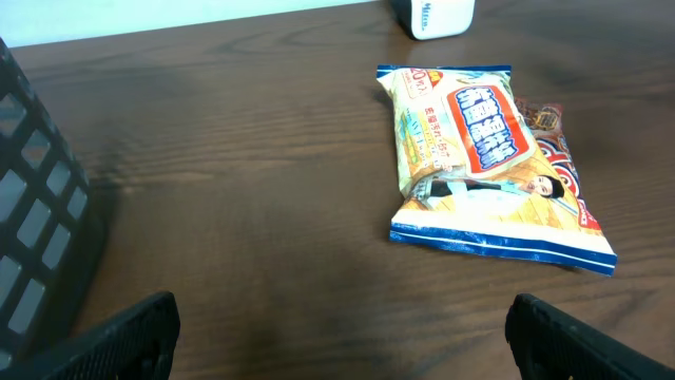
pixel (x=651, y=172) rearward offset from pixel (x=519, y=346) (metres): 0.202
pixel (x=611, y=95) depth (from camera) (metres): 0.367
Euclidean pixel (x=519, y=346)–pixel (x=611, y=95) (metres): 0.397
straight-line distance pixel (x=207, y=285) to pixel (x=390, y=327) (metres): 0.127
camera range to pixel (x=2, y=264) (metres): 0.162
